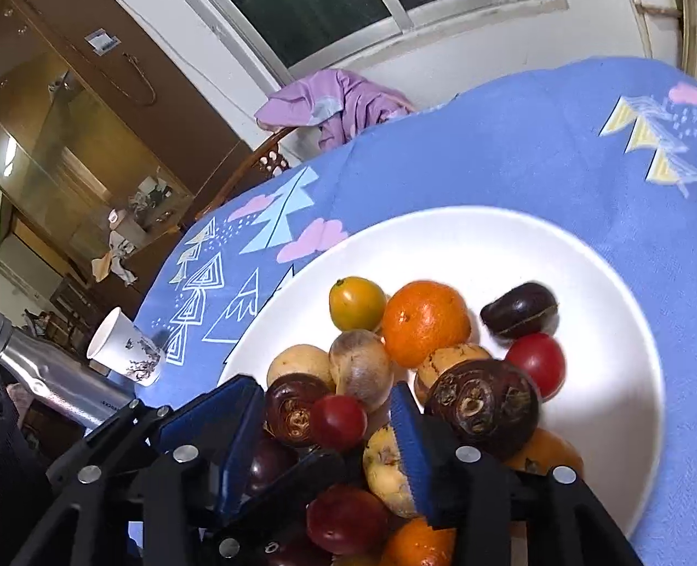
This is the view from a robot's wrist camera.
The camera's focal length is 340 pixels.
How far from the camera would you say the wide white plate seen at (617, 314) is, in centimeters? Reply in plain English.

The z-distance from the camera to the wide white plate seen at (617, 314) is 11.8 cm.

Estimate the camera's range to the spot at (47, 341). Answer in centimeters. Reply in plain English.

The estimated depth of the spot at (47, 341) from the camera is 26.5 cm.

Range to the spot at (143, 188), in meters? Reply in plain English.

The depth of the spot at (143, 188) is 1.422 m.

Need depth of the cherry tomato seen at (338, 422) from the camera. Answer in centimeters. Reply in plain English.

The depth of the cherry tomato seen at (338, 422) is 14.1 cm.

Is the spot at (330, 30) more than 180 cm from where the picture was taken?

No.

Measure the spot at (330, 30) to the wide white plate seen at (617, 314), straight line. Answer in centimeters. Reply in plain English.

The segment joining the spot at (330, 30) and the wide white plate seen at (617, 314) has a length of 137.6 cm.

